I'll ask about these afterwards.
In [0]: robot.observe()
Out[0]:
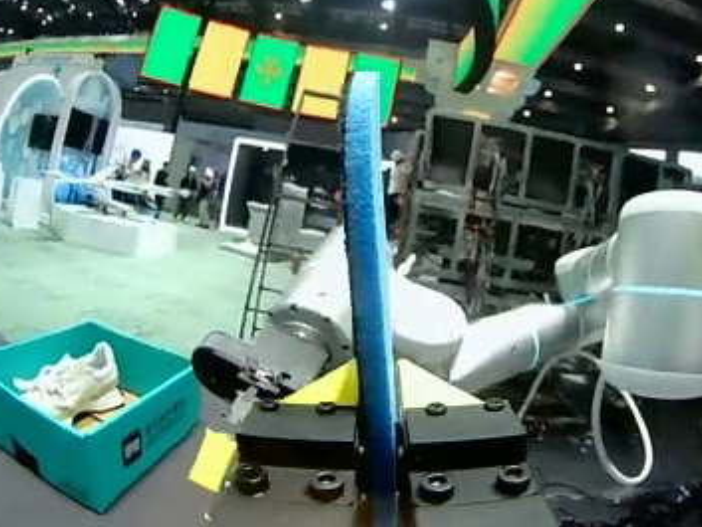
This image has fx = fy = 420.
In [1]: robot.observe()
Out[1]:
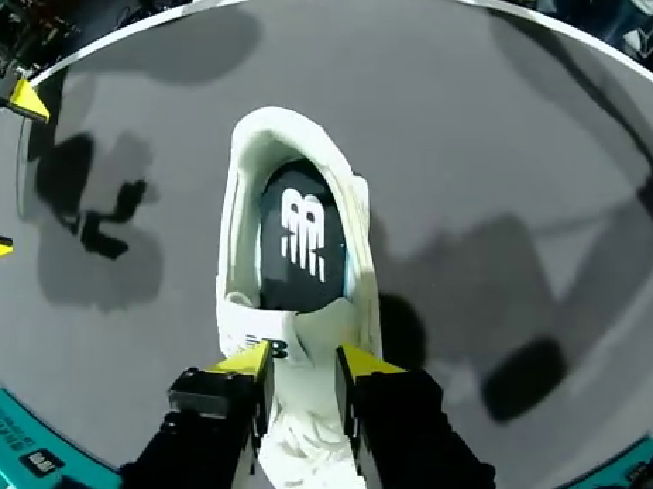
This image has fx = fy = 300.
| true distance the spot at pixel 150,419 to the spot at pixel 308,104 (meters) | 0.35 |
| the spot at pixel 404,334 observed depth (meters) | 0.22 |
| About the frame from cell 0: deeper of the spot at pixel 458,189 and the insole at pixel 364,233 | spot at pixel 458,189 |
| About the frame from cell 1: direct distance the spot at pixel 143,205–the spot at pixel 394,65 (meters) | 0.29 |
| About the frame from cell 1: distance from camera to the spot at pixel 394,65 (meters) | 0.25 |
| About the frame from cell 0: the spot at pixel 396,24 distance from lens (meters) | 6.44 |
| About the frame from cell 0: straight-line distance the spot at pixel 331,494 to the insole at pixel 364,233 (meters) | 0.05 |
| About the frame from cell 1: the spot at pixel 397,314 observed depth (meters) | 0.23 |
